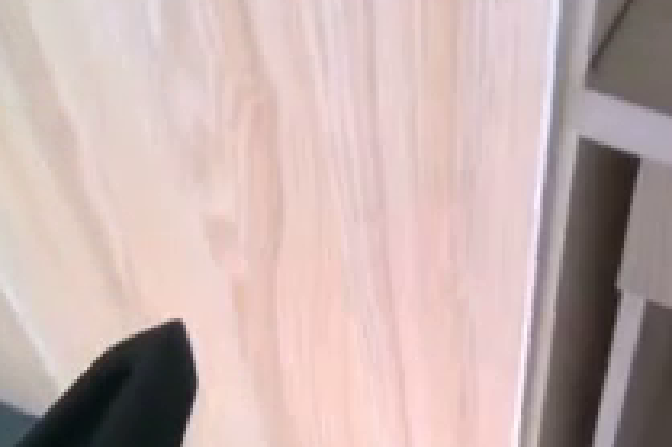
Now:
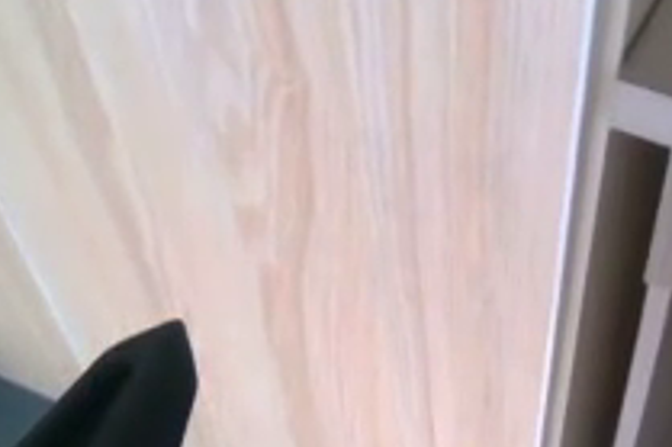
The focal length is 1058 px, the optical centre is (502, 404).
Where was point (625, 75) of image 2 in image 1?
[592, 84]
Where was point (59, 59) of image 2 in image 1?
[23, 72]
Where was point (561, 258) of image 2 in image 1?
[532, 268]
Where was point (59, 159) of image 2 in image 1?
[26, 172]
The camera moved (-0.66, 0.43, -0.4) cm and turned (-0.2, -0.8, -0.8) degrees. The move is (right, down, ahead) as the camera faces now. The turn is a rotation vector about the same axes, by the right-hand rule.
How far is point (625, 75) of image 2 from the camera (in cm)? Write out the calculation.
In image 1: (592, 84)
Lens distortion: small
Corrected for the turn = (592, 84) rotated by (0.2, 0.8, 0.8) degrees = (611, 81)
Disparity in x = 611 - 625 = -14 px
Pixels from centre = 611 - 502 = 109 px
Depth = (focal length * move right - pixels from centre * move ahead) / disparity = (1058 * (-0.66) - 109 * (-0.4)) / (-14) = (-698.28 - (-43.6)) / (-14) = -654.68 / (-14) = 46.8 cm
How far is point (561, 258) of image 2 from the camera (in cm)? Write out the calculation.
In image 1: (532, 268)
Lens distortion: small
Corrected for the turn = (532, 268) rotated by (0.2, 0.8, 0.8) degrees = (549, 265)
Disparity in x = 549 - 561 = -12 px
Pixels from centre = 549 - 502 = 47 px
Depth = (focal length * move right - pixels from centre * move ahead) / disparity = (1058 * (-0.66) - 47 * (-0.4)) / (-12) = (-698.28 - (-18.8)) / (-12) = -679.48 / (-12) = 56.6 cm
